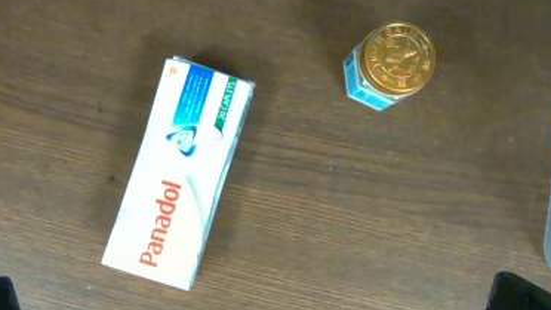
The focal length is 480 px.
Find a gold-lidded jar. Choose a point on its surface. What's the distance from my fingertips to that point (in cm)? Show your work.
Where the fingertips would meet: at (253, 302), depth ≈ 9.5 cm
Gold-lidded jar: at (393, 61), depth ≈ 25.6 cm
Ahead = object depth - fingertip depth = 25.6 - 9.5 = 16.1 cm
Right of the fingertips ≈ 7.3 cm
Down from the fingertips ≈ -7.1 cm
Total distance = √(ahead² + right² + down²) = √(16.1² + 7.3² + (-7.1)²) = 19.1 cm
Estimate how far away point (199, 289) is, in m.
0.287
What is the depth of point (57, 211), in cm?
28.9
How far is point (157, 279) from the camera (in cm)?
26.1
